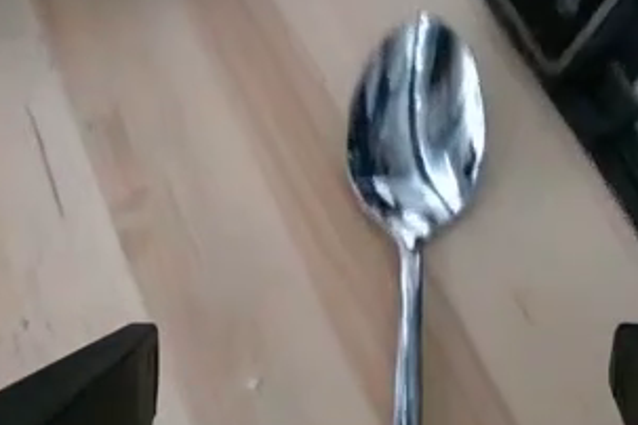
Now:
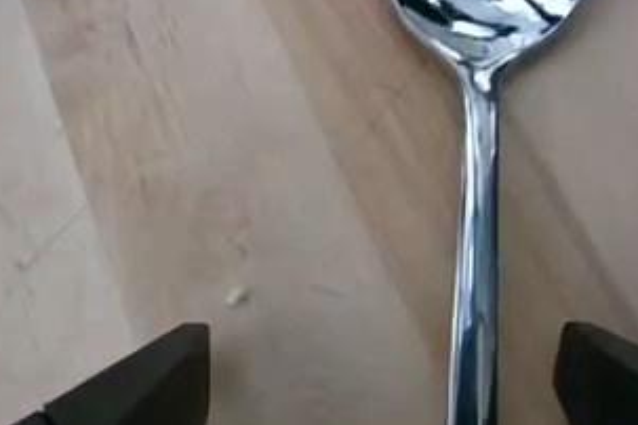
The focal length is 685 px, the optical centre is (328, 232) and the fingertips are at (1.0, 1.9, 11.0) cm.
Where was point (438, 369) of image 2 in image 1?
out of view
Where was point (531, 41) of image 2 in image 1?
[441, 219]
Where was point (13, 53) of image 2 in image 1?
[88, 209]
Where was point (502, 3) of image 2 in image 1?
[424, 197]
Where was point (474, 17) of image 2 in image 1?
[407, 204]
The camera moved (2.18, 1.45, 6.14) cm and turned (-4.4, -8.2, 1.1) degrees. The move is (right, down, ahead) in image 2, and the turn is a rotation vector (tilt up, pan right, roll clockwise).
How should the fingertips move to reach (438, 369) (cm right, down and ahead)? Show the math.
Same point in image 1: out of view, so can't triangulate
Depth by eye ≈ 10.7 cm
Right of the camera = (x − centre x) × depth / focal length = (438 − 328) × 10.7 / 685 = 1.7 cm
Down from the camera = (y − centre y) × depth / focal length = (369 − 232) × 10.7 / 685 = 2.1 cm
From the fingertips = (right, down, depth) − fingertips = (1.7, 2.1, 10.7) − (1.0, 1.9, 11.0) = (0.7, 0.2, -0.3) cm
Would the fingertips close on that exact spot? yes
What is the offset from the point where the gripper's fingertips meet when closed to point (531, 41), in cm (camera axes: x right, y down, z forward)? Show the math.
Same point in image 1: (441, 219)
Lens distortion: small
With the camera's turn undone = (441, 219) rotated by (4.4, 8.2, -1.1) degrees = (545, 161)
Parallax in y = 161 − 41 = 120 px
Pixels from centre = 161 − 232 = -71 px
Depth = (focal length × move down − pixels from centre × move ahead) / parallax = (685 × 1.45 − (-71) × 6.14) / 120 = (993.25 − (-435.94)) / 120 = 1429.19 / 120 = 11.9 cm
Right of the camera = (x − centre x) × depth / focal length = (531 − 328) × 11.9 / 685 = 3.5 cm
Down from the camera = (y − centre y) × depth / focal length = (41 − 232) × 11.9 / 685 = -3.3 cm
From the fingertips = (right, down, depth) − fingertips = (3.5, -3.3, 11.9) − (1.0, 1.9, 11.0) = (2.5, -5.2, 0.9) cm
Would the fingertips close on that exact spot? no
